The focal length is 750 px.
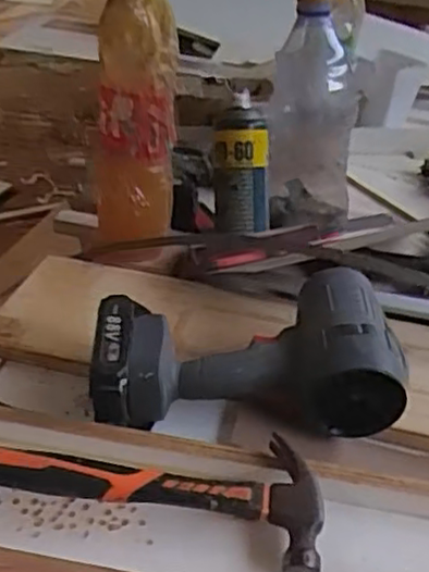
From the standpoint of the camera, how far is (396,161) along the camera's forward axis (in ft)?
4.190

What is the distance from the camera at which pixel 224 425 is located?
62.7cm

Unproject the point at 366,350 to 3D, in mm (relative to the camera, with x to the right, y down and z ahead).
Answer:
(121, 52, 595)

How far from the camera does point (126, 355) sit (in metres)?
0.597

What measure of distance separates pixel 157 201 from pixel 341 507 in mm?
422

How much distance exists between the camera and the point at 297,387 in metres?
0.603

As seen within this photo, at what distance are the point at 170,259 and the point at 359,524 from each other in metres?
0.387

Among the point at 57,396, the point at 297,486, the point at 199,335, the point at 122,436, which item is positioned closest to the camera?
the point at 297,486

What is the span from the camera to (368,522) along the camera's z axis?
1.805ft

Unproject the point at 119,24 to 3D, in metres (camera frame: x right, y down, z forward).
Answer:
(-0.090, -0.245, 0.735)

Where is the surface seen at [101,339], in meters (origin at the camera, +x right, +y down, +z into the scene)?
(-0.094, 0.045, 0.618)

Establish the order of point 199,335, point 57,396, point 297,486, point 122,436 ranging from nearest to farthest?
point 297,486, point 122,436, point 57,396, point 199,335

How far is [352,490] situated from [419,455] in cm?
10.6

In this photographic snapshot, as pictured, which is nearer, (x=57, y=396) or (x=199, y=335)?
(x=57, y=396)

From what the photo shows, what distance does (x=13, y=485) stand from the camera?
51.7 centimetres

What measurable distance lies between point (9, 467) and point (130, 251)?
36.8 centimetres

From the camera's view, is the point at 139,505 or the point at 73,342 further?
the point at 73,342

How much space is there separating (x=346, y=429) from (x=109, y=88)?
1.359 ft

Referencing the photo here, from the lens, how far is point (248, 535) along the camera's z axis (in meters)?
0.522

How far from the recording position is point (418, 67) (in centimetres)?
133.5

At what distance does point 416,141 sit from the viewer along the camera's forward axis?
126.0cm

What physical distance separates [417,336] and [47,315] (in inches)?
14.98

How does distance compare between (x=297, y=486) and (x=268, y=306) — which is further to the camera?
(x=268, y=306)
